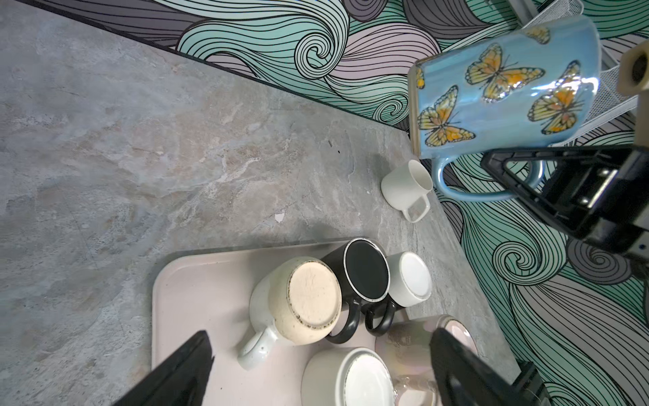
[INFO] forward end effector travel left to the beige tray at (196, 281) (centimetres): 15.0
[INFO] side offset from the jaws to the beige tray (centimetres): left 14.6
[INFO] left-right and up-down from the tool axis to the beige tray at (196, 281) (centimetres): left 14.6, down 10.8
